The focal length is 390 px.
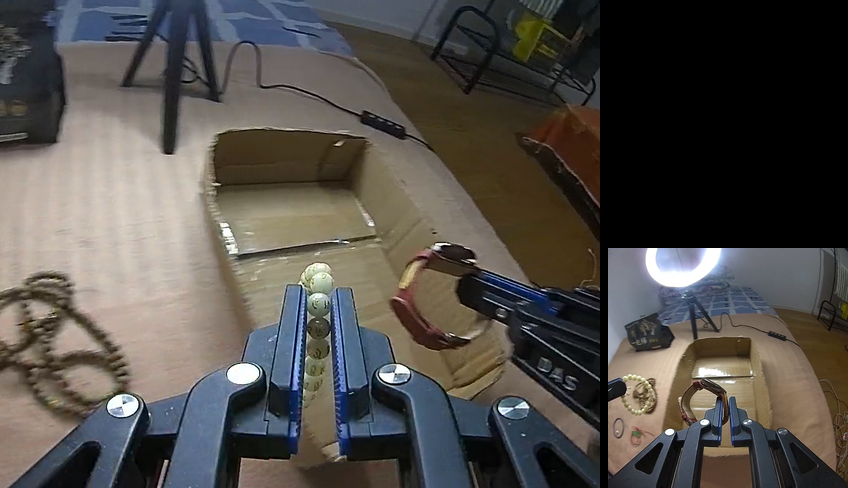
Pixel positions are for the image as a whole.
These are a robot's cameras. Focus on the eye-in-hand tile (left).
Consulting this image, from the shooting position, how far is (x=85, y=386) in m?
0.215

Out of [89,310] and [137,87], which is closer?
[89,310]

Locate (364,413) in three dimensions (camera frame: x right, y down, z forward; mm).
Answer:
(12, 35, 73)

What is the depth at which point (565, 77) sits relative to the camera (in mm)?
1951

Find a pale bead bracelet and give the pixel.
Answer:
[318,306]

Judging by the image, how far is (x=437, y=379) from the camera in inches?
11.61

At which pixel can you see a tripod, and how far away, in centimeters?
(180, 55), 32.7 centimeters

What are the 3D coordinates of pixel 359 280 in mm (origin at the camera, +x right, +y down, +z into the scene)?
(52, 32, 337)

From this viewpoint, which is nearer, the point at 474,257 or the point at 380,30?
the point at 474,257

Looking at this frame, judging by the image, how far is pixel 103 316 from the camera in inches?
9.80

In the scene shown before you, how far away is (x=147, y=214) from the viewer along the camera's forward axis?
0.314m

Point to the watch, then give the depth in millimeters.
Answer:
(432, 300), 321 millimeters

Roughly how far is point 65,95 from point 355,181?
33.0 centimetres

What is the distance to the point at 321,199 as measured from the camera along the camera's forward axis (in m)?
0.380

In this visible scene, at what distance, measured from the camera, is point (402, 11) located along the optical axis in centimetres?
175.8

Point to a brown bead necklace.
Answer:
(44, 344)

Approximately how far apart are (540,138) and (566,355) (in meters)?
1.694

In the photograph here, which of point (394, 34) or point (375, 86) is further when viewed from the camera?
point (394, 34)

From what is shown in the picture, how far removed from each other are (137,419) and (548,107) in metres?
2.880

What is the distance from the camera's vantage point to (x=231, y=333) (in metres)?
0.276

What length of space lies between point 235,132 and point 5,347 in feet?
0.811

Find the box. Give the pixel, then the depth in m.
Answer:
(396, 193), 0.352 m
